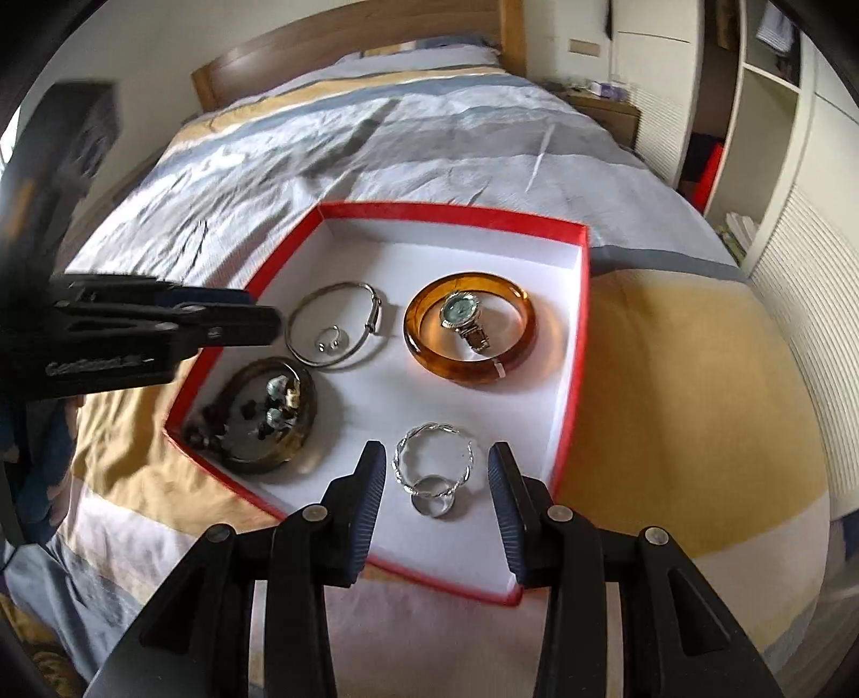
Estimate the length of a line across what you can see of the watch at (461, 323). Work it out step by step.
Physical size ≈ 2.0 cm
Endpoints: (443, 327), (478, 320)
Apparent size = √((478 − 443)² + (327 − 320)²) = 36 px
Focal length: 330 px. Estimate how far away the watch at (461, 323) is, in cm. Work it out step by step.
Depth = focal length × physical size ÷ apparent size = 330 × 2.0 ÷ 36 = 18.3 cm
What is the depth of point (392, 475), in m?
0.154
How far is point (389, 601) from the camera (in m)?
0.114
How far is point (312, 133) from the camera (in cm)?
51.2
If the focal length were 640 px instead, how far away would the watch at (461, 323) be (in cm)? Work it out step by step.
Depth = focal length × physical size ÷ apparent size = 640 × 2.0 ÷ 36 = 35.6 cm
